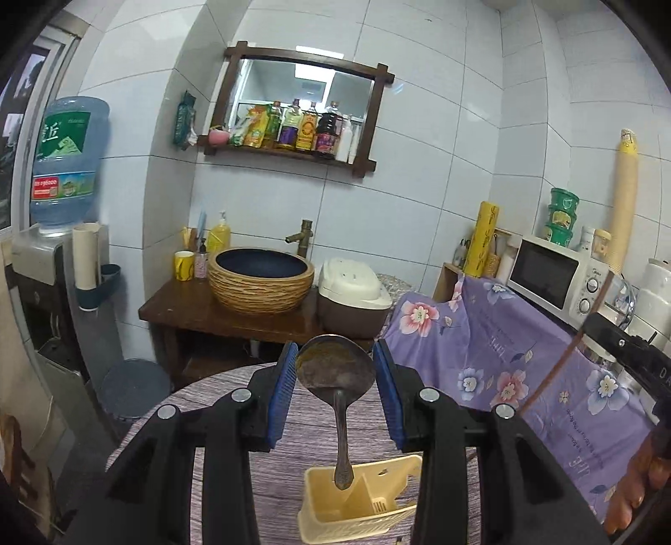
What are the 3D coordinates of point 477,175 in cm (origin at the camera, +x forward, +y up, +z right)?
(115.2, 57.5, 76.4)

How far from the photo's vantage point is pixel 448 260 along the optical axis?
130.2cm

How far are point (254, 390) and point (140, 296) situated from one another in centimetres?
89.4

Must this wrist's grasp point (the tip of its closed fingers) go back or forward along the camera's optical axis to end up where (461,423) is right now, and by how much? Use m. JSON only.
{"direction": "back", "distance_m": 0.070}

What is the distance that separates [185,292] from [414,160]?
3.755 ft

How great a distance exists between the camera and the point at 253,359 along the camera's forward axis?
988mm

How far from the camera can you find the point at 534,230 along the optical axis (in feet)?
2.941

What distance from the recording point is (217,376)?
1.659ft

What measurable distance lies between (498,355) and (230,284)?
0.969m

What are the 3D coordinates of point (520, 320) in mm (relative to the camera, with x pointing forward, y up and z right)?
(752, -140, 670)

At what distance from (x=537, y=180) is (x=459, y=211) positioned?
47.0 centimetres

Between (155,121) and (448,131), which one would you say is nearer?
(155,121)

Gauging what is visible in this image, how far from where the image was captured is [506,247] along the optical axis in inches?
39.05

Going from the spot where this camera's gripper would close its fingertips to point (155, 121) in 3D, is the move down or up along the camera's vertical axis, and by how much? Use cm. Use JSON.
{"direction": "up", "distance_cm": 52.2}

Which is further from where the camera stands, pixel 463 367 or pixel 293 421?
pixel 463 367

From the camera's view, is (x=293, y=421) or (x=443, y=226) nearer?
(x=293, y=421)

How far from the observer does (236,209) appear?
3.432 ft

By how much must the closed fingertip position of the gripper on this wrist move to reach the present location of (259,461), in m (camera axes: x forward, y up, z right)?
(0.210, -0.267, -0.128)

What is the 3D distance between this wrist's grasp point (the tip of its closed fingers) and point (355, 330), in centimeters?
66.2

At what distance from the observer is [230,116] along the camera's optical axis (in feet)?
2.965

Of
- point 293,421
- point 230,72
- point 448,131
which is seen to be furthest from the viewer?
point 448,131

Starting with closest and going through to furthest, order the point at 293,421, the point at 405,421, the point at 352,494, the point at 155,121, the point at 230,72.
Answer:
the point at 405,421 → the point at 352,494 → the point at 293,421 → the point at 155,121 → the point at 230,72

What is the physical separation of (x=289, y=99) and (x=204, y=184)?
0.538 metres

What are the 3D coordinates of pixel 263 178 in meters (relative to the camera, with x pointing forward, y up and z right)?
(1.021, 0.446, -0.313)

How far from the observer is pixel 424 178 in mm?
1127

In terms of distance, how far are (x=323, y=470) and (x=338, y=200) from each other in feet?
3.445

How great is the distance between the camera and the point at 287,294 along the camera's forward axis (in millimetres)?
789
